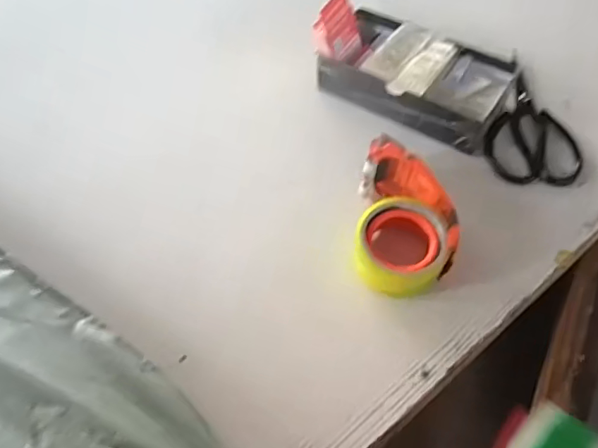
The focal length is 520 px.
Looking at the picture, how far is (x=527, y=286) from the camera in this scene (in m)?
0.516

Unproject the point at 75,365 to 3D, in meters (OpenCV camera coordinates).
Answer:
(-0.185, 0.118, 0.430)

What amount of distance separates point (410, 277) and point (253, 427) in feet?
0.655

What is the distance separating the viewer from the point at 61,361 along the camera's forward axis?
43.1cm

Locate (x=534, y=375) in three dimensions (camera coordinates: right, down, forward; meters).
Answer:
(0.461, 0.297, 1.016)

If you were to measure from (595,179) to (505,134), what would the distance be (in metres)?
0.110

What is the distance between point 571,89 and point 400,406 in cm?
48.2

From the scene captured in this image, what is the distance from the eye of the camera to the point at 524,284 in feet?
1.695

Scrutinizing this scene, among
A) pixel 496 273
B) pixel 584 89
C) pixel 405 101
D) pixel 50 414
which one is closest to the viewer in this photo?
pixel 50 414

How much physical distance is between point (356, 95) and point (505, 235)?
0.243 m

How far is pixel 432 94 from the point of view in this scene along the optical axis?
0.597 metres

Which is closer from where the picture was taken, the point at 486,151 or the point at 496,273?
the point at 496,273

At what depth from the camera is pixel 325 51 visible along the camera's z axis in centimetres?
61.2

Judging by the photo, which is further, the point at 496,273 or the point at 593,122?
the point at 593,122

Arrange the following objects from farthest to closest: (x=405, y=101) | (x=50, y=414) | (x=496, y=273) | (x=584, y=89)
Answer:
(x=584, y=89) > (x=405, y=101) > (x=496, y=273) > (x=50, y=414)

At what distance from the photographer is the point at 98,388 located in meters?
0.418

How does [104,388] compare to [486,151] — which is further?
[486,151]

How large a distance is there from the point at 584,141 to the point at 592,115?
52mm

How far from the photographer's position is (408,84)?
586 millimetres

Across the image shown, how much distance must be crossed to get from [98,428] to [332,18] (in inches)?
18.96

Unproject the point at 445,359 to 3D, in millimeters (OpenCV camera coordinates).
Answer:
(137, 127, 485)

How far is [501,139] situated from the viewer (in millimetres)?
622

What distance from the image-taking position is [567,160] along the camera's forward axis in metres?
0.589
